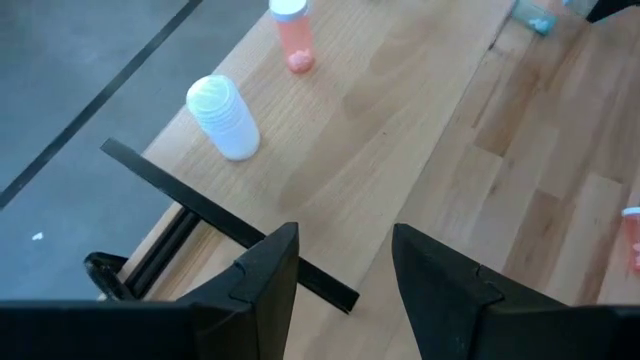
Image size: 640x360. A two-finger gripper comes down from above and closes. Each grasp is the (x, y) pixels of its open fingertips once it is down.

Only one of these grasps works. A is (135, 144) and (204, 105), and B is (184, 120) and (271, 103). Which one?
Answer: B

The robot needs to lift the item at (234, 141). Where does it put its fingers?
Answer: [[193, 143], [261, 102]]

